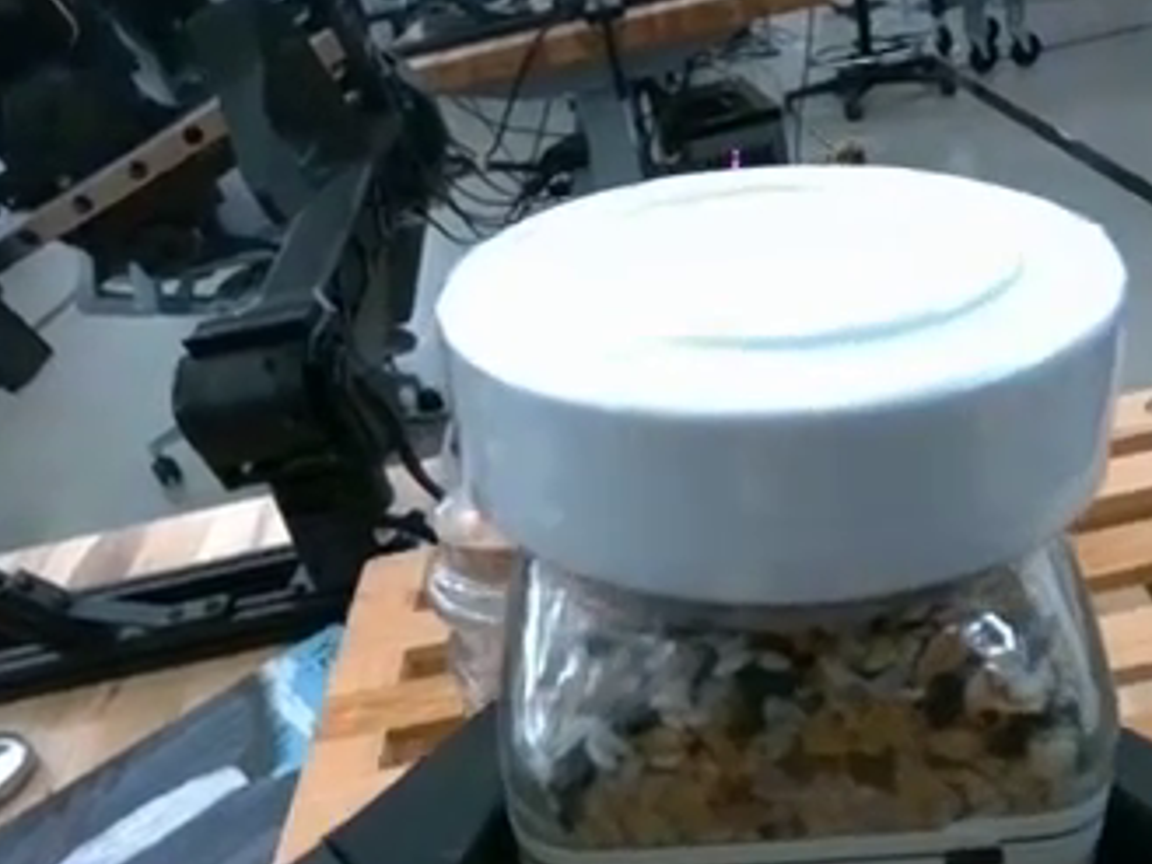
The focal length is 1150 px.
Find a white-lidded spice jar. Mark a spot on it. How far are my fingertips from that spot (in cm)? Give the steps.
Where the fingertips would meet: at (794, 766), depth ~ 10.9 cm
White-lidded spice jar: at (782, 358), depth ~ 6.6 cm
Ahead = object depth - fingertip depth = 6.6 - 10.9 = -4.3 cm
Right of the fingertips ~ -0.5 cm
Down from the fingertips ~ -3.1 cm
Distance = sqrt(ahead**2 + right**2 + down**2) = sqrt((-4.3)**2 + (-0.5)**2 + (-3.1)**2) = 5.3 cm
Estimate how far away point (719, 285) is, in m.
0.073
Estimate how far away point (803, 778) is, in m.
0.074
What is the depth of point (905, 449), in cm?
6.3
